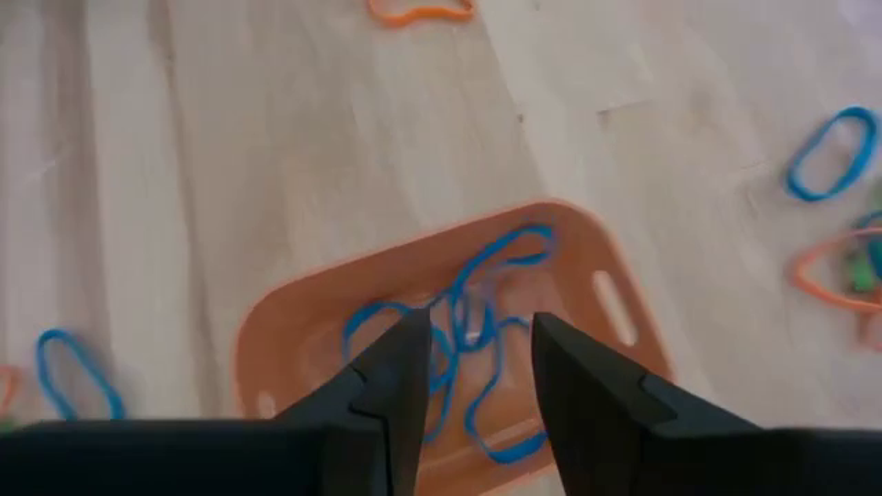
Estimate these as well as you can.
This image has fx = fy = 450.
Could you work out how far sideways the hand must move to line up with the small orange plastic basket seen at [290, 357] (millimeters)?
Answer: From here, 82 mm left.
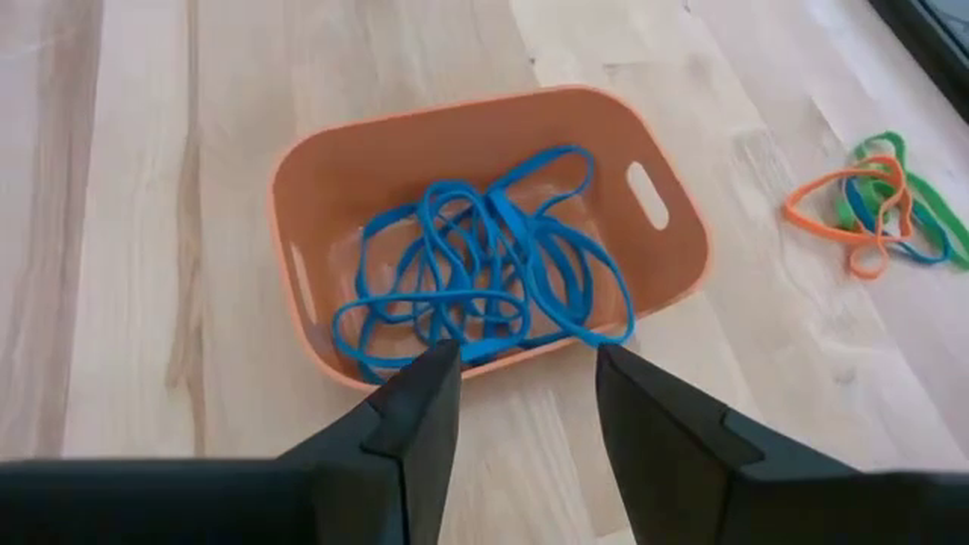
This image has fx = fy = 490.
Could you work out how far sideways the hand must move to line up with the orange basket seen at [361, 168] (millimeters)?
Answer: From here, 64 mm left.
